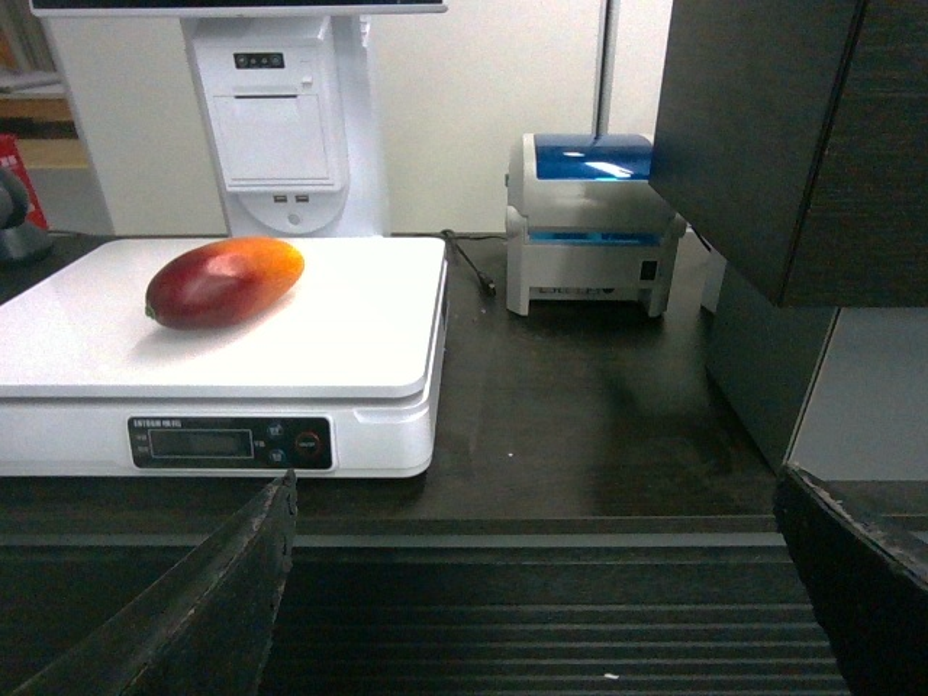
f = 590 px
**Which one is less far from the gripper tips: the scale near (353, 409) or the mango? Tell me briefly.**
The scale sits closer.

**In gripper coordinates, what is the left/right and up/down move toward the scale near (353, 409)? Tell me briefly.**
Move 9.0 cm to the left and 14.4 cm down.

